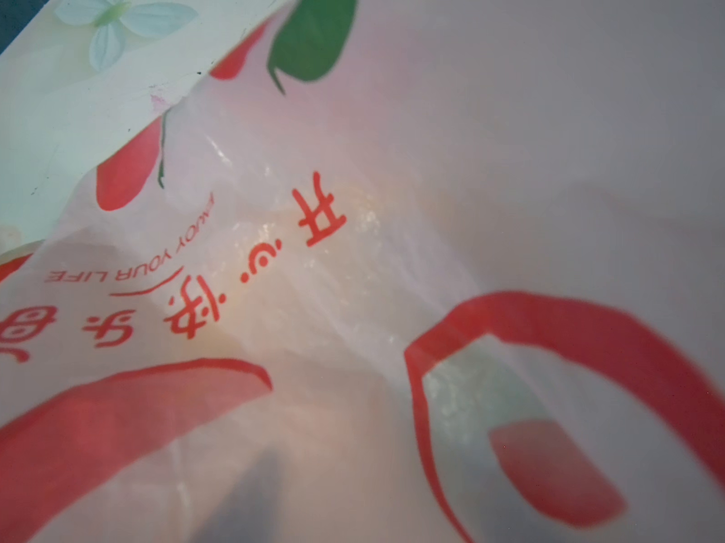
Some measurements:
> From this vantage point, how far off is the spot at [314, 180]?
10.4 cm
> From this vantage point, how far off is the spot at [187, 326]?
10.5 cm
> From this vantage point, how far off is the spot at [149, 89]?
23.2 cm
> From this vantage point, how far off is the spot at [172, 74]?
23.4 cm
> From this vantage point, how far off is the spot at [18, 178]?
22.1 cm
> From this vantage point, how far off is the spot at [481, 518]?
7.8 cm
